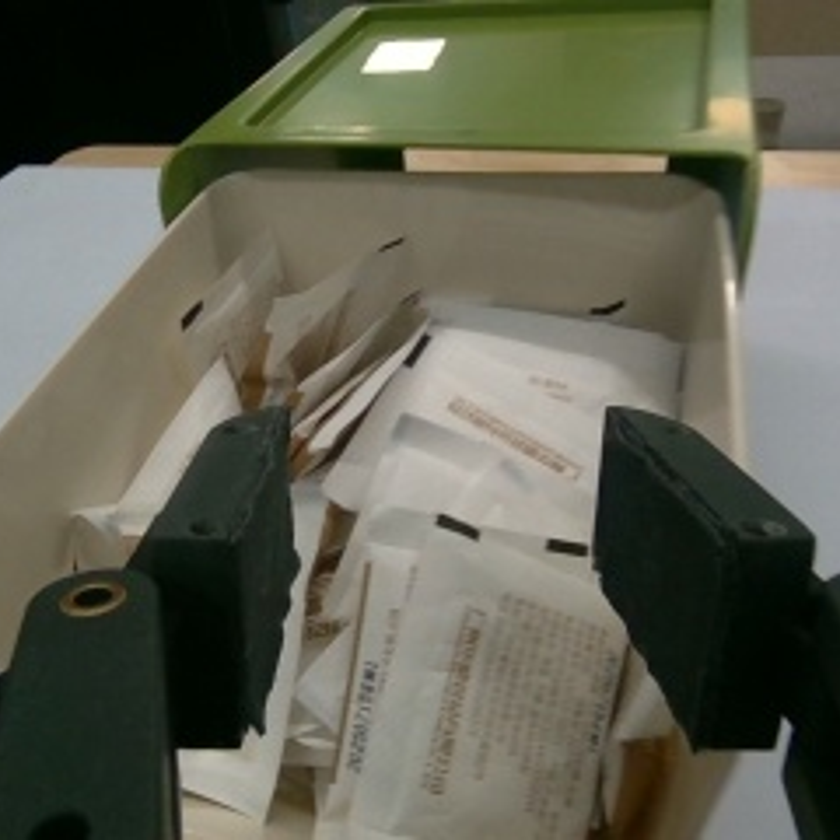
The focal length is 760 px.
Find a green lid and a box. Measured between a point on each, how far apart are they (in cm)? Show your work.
Green lid: at (572, 75), depth: about 20.8 cm
Box: at (568, 243), depth: about 19.4 cm
Gap in the image plane: about 5.0 cm
Depth gap = 20.8 - 19.4 = 1.4 cm
Distance = sqrt(gap in the image plane^2 + depth gap^2) = sqrt(5.0^2 + 1.4^2) = 5.2 cm
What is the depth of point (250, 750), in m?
0.15
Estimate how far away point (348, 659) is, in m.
0.16
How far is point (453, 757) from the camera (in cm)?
14.3
